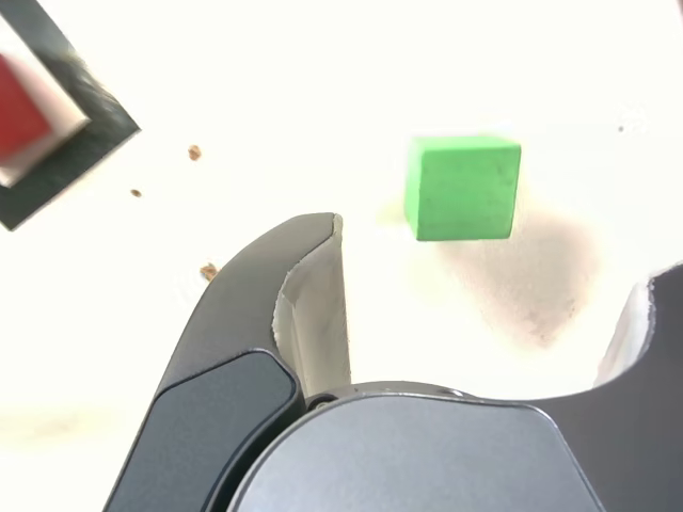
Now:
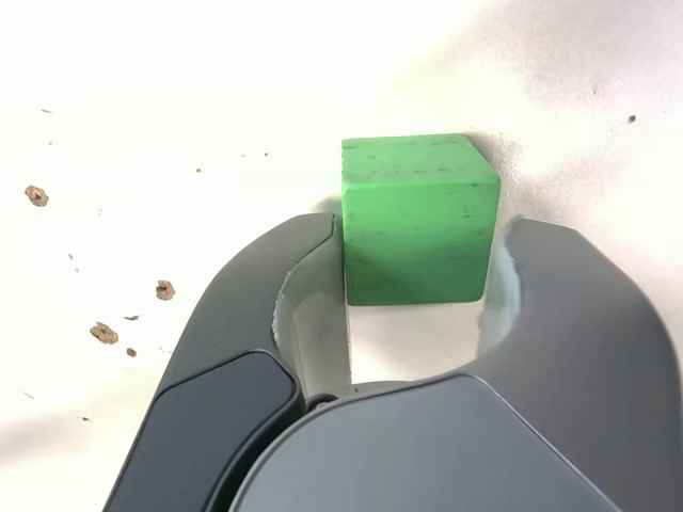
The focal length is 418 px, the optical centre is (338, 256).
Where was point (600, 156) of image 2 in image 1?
[600, 154]
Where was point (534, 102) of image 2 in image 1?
[556, 112]
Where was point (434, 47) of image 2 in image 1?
[493, 69]
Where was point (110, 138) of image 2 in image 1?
[261, 113]
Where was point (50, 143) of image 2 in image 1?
[217, 113]
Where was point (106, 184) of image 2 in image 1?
[248, 146]
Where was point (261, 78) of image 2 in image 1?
[376, 80]
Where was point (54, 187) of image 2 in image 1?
[210, 146]
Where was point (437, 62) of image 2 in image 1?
[493, 79]
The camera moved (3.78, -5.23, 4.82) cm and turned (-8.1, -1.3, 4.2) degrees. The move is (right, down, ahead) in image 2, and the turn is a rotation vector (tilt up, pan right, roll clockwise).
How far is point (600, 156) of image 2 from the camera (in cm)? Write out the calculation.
In image 1: (600, 154)
Lens distortion: small
With the camera's turn undone = (600, 154) rotated by (8.1, 1.3, -4.2) degrees = (616, 66)
Disparity in y = 66 − 156 = -90 px
Pixels from centre = 66 − 256 = -190 px
Depth = (focal length × move down − pixels from centre × move ahead) / disparity = (418 × (-5.23) − (-190) × 4.82) / (-90) = (-2186.14 − (-915.8)) / (-90) = -1270.34 / (-90) = 14.1 cm
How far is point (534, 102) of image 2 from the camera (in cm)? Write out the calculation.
In image 1: (556, 112)
Lens distortion: small
With the camera's turn undone = (556, 112) rotated by (8.1, 1.3, -4.2) degrees = (569, 22)
Disparity in y = 22 − 102 = -80 px
Pixels from centre = 22 − 256 = -234 px
Depth = (focal length × move down − pixels from centre × move ahead) / disparity = (418 × (-5.23) − (-234) × 4.82) / (-80) = (-2186.14 − (-1127.88)) / (-80) = -1058.26 / (-80) = 13.2 cm
